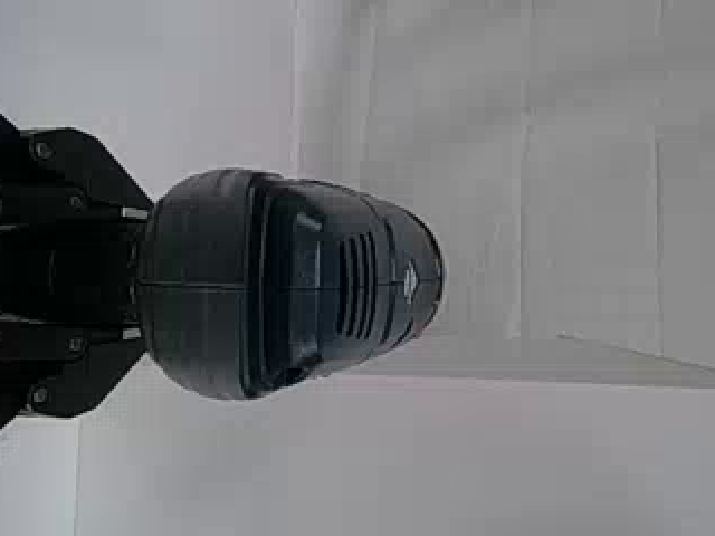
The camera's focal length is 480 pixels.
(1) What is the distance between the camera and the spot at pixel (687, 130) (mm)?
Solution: 842 millimetres.
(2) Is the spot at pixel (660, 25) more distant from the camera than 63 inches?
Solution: Nope.
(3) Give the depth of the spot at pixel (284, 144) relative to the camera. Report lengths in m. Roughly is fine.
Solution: 0.79 metres.
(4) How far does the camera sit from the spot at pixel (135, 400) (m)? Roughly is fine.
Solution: 0.27 metres.
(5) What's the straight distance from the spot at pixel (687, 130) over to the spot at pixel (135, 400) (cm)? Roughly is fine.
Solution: 96 centimetres.
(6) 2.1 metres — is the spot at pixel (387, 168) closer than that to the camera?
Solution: Yep.
